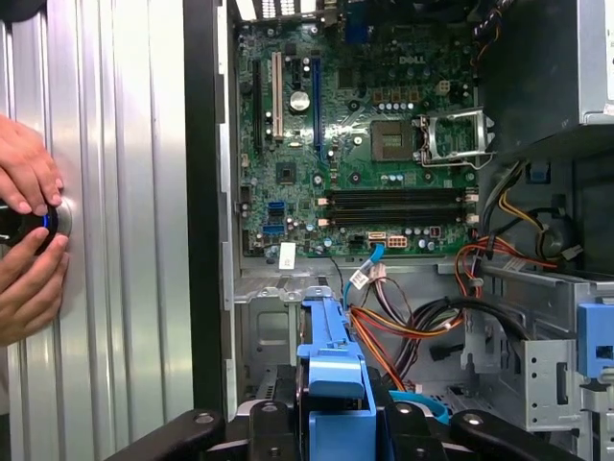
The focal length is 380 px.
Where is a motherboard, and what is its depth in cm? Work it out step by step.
Position in the image: (340, 180)
Edges: (355, 31), (359, 254)
Size in pixels = sqrt((359 - 355)**2 + (254 - 31)**2) = 223 px
Real size ~ 22.8 cm
Depth = focal length * real size / size in pixels = 380 * 22.8 / 223 = 38.9 cm
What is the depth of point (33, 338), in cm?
41.7
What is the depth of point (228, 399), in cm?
24.6
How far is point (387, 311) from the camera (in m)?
0.379
